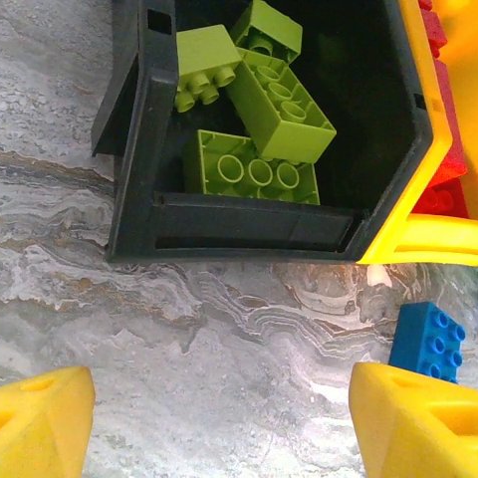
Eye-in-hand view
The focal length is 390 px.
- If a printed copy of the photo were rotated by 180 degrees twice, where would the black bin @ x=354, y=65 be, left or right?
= right
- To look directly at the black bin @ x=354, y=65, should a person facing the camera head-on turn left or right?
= left
